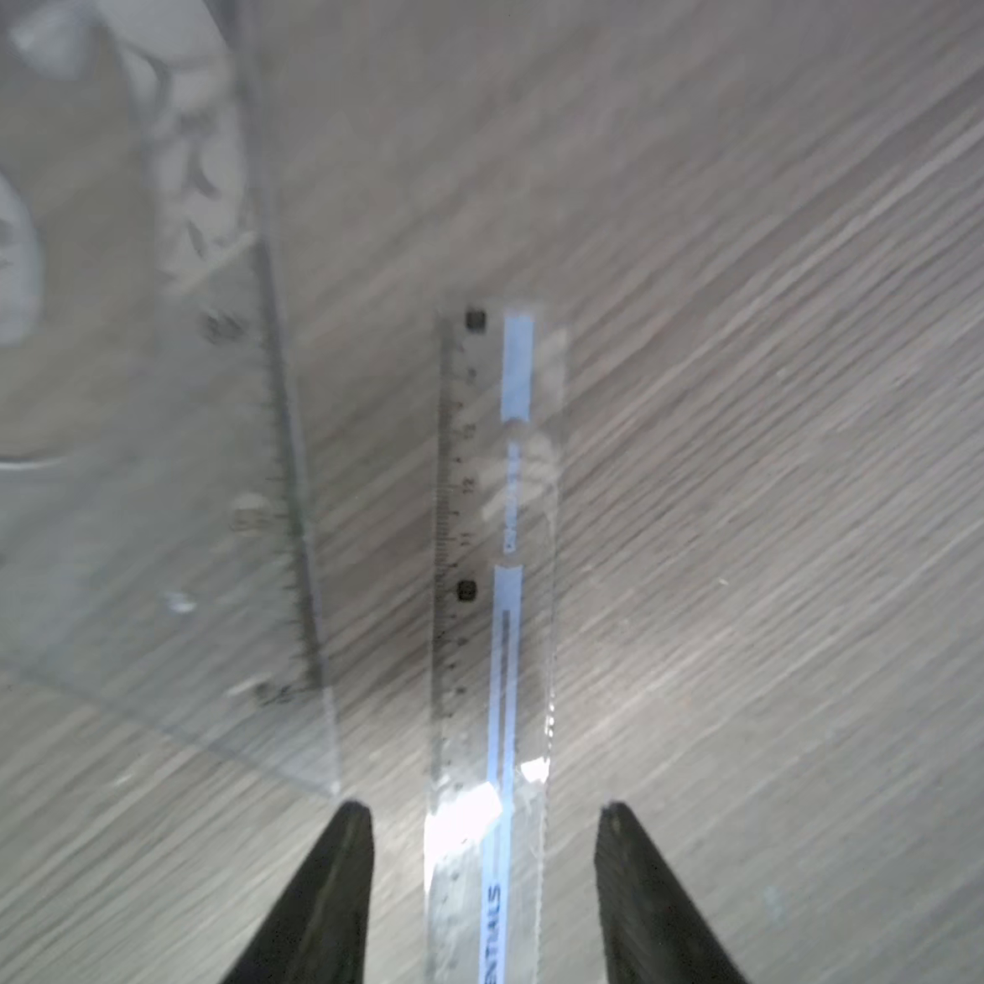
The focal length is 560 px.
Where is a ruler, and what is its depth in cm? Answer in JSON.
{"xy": [499, 466], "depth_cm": 11.2}
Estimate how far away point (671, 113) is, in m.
0.107
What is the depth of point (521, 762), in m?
0.120
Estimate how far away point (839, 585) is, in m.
0.122
